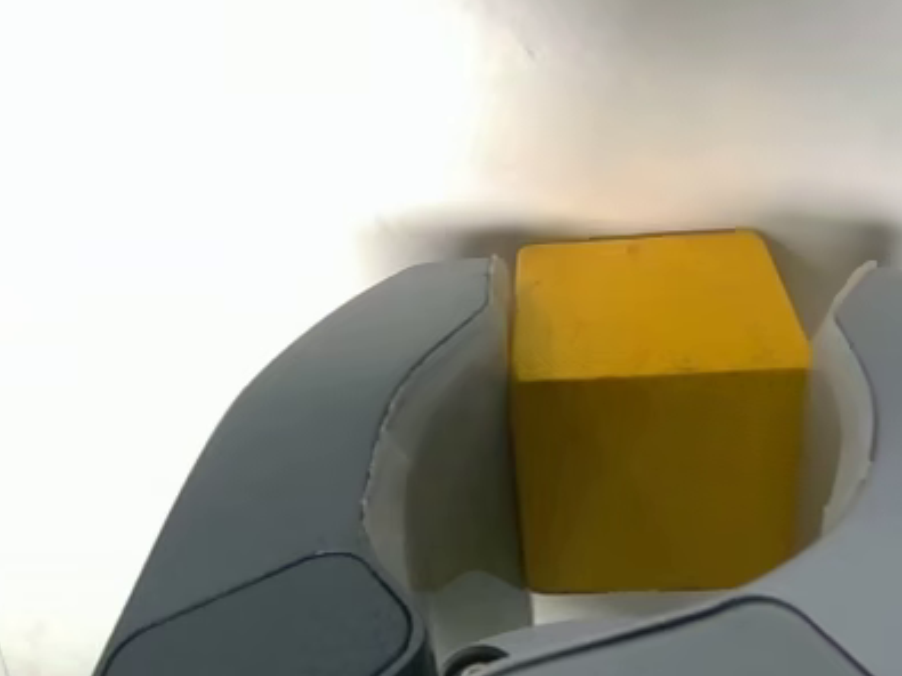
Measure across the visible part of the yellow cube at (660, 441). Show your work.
Actual span ≈ 5.6 cm
Endpoints: (656, 235), (664, 589)
Apparent span = √((664 - 656)² + (589 - 235)²) = 354 px
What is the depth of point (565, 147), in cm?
14.3
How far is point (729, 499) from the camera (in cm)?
11.9
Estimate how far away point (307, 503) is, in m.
0.08
